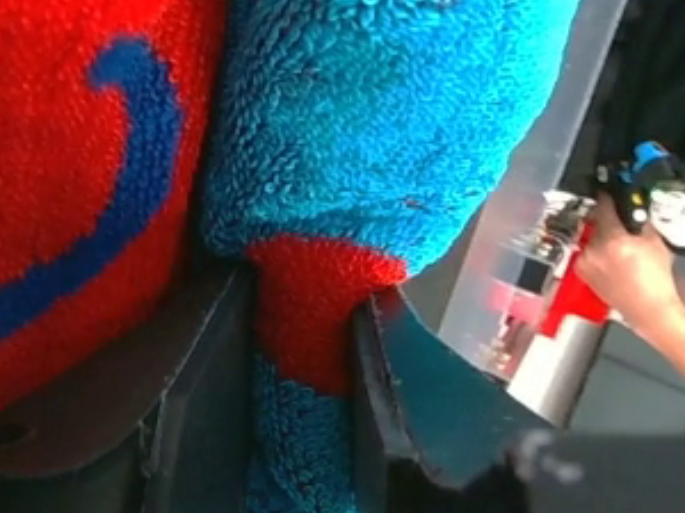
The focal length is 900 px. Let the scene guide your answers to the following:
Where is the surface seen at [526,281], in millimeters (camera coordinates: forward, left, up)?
(852, -172, -22)

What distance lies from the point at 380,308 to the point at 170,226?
0.032 meters

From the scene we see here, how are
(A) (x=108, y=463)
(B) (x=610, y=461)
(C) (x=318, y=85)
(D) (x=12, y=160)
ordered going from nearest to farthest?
(B) (x=610, y=461)
(A) (x=108, y=463)
(D) (x=12, y=160)
(C) (x=318, y=85)

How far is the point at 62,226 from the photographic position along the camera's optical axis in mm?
101

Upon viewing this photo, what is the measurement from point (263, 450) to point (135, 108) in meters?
0.058

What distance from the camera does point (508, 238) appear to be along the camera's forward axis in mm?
632

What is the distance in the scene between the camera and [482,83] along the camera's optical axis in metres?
0.111

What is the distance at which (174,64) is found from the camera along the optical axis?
0.351 ft

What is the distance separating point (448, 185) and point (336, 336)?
2.6 centimetres

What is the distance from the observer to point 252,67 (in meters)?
0.114

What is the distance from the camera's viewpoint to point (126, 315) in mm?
124

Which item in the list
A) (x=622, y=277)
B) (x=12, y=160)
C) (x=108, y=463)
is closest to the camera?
(x=108, y=463)

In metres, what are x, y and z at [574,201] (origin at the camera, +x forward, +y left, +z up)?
(1.048, -0.269, 0.065)

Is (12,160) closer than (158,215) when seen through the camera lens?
Yes

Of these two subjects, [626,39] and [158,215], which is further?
[626,39]

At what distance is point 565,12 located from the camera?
113 mm

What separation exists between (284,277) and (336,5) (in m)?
0.041

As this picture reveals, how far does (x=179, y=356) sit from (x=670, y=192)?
926 mm

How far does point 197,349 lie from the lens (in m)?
0.100

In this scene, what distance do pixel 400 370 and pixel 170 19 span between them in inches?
1.89

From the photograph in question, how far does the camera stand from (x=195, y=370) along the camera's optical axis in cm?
9.4

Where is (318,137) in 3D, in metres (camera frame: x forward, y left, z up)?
(0.115, 0.003, 0.015)

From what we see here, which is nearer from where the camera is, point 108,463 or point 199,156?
point 108,463
